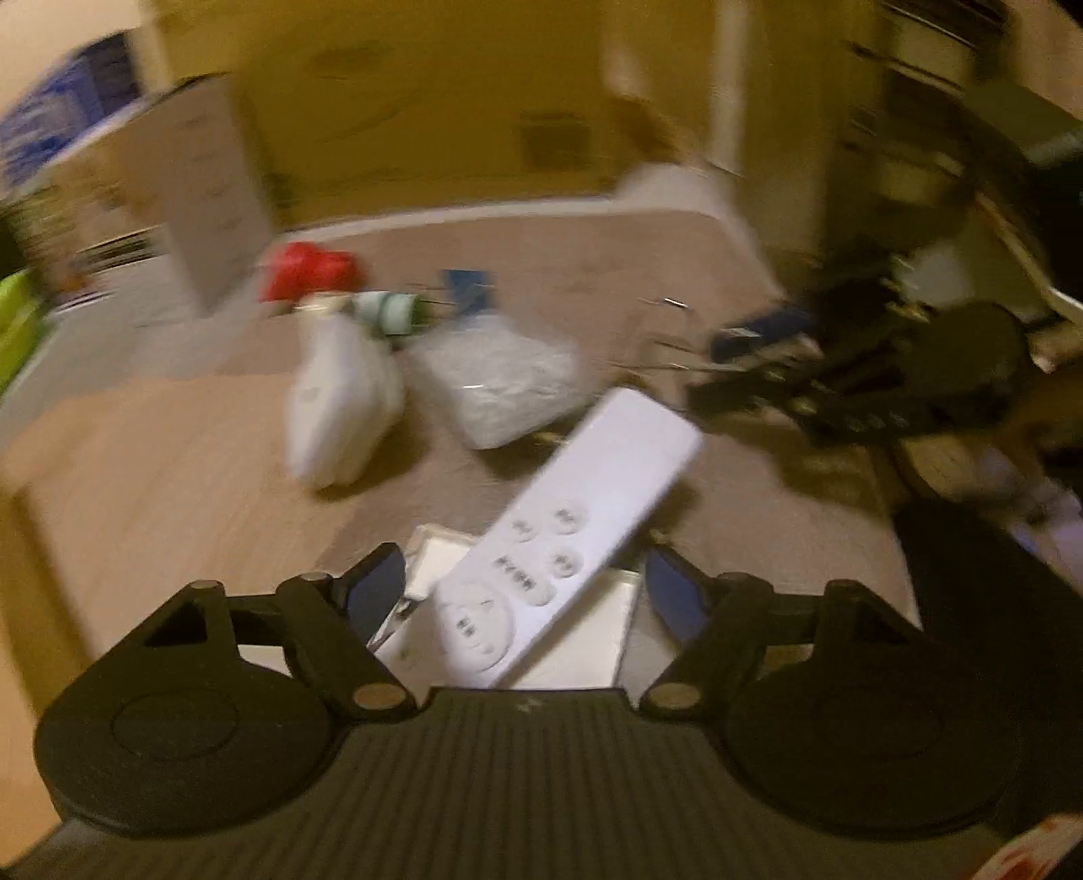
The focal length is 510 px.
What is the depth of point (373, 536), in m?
0.203
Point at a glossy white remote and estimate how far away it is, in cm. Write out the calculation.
Position in the image: (600, 487)
Endpoints: (502, 513), (584, 586)
Span in pixels = √((584 - 502)² + (586 - 513)²) = 110 px
True span ≈ 3.7 cm
Distance = focal length × true span / span in pixels = 510 × 3.7 / 110 = 17.2 cm
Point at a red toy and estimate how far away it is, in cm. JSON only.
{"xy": [302, 270], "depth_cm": 30.7}
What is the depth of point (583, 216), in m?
0.378
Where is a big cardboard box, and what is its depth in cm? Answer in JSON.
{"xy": [373, 105], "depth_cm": 34.0}
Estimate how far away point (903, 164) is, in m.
0.677
